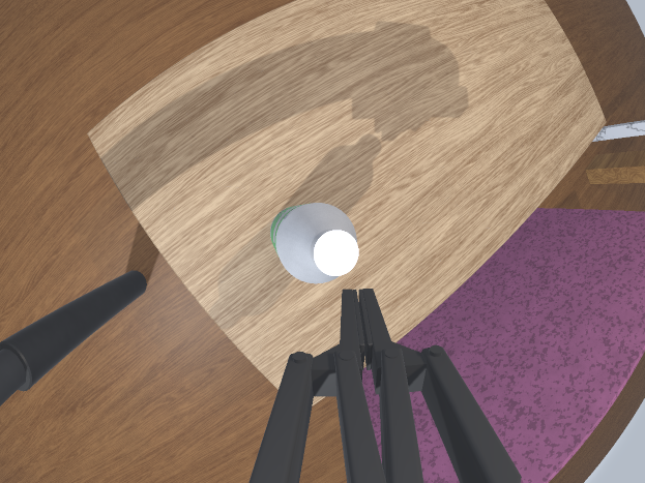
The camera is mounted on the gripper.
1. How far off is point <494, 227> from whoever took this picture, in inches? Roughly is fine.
18
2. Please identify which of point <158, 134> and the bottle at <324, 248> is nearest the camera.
bottle at <324, 248>
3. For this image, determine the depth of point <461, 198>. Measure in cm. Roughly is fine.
44
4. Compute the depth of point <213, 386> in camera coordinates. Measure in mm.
1017
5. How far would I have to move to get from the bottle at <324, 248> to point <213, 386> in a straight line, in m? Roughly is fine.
1.05
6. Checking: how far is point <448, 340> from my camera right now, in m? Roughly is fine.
0.77
